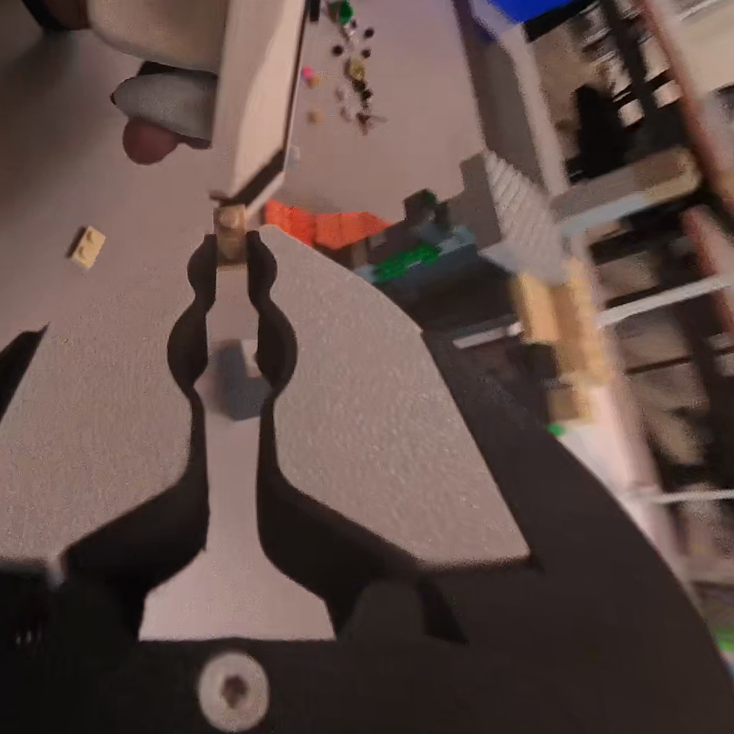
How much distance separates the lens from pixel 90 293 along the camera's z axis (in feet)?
0.668

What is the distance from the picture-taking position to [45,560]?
0.200ft

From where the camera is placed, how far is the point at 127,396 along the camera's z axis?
79 mm

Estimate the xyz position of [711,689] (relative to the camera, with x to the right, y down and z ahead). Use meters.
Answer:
(0.029, 0.027, 0.067)

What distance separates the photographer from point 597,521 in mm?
79

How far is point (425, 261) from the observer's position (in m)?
0.302

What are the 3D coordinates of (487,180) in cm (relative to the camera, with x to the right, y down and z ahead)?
(5.1, -8.6, 27.5)

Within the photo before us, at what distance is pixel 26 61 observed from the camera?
0.197 meters

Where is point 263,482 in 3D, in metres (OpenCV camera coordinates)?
(-0.014, 0.014, 0.078)

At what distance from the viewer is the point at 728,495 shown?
0.495 m

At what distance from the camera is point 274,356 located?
0.102 meters

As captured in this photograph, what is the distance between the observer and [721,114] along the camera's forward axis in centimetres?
209.4
